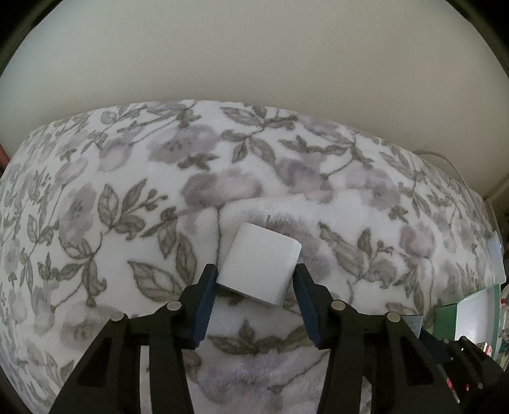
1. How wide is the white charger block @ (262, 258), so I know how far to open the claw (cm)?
3.9 cm
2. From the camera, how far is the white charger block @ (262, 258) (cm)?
11.1 cm
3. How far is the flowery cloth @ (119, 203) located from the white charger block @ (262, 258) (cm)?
13.6 cm
